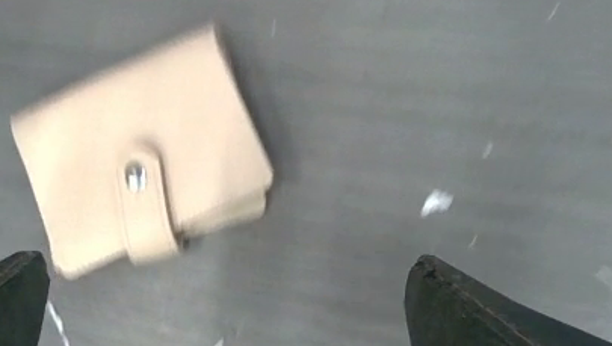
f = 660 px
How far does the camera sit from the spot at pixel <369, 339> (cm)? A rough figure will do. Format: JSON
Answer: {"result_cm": 26}
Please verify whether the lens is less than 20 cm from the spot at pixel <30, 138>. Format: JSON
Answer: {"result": false}
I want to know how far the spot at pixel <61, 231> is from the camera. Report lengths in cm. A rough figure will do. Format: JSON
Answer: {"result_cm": 27}
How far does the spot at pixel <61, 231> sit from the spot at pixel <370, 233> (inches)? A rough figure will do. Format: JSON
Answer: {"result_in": 5}
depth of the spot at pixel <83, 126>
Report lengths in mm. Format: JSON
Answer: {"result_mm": 269}
